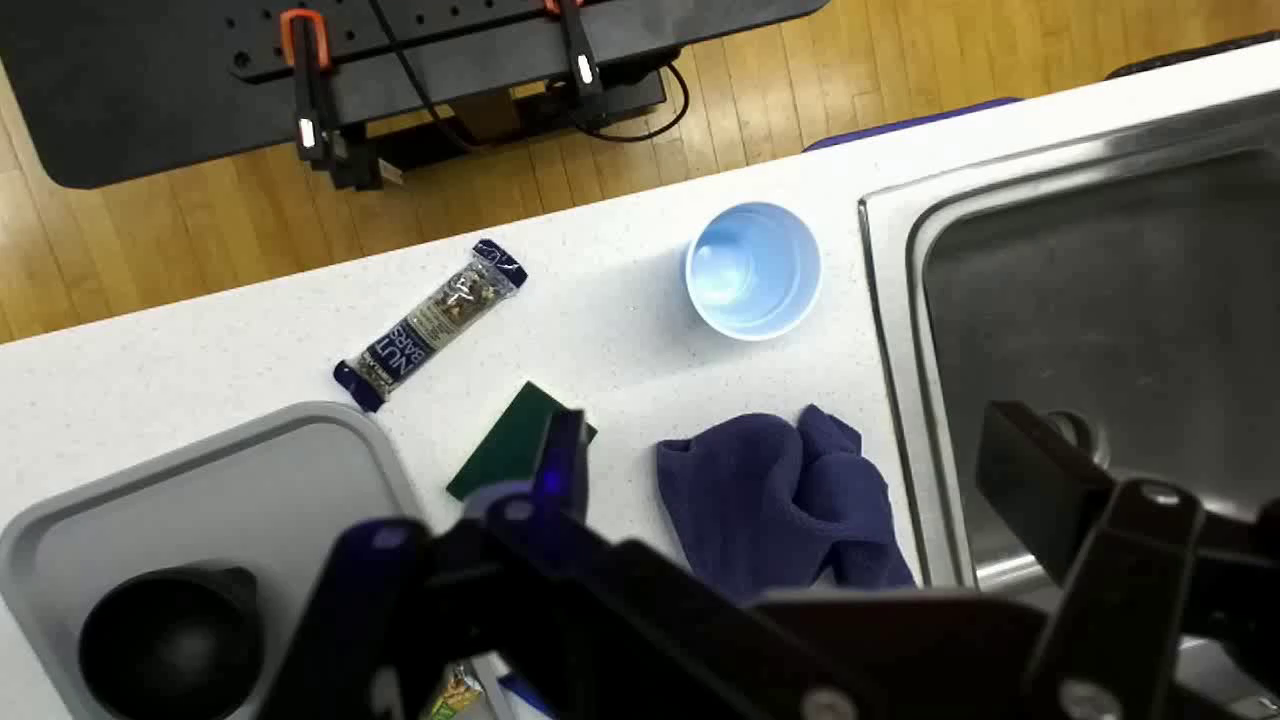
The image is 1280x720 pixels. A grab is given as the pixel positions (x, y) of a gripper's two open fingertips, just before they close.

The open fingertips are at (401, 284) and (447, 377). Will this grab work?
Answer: Yes

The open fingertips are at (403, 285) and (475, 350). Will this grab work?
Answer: Yes

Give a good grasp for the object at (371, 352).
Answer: [[400, 301], [455, 356]]

